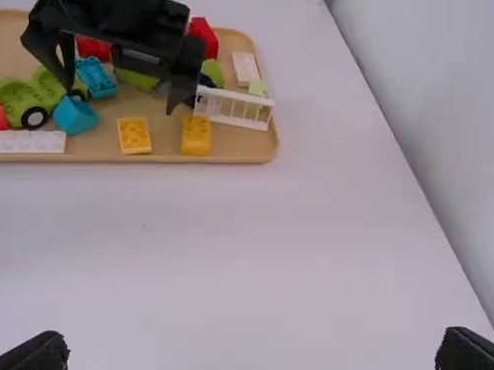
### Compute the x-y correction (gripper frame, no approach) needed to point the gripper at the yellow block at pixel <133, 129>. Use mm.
136 millimetres left, then 38 millimetres down.

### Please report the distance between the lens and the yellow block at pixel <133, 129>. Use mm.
Approx. 438 millimetres.

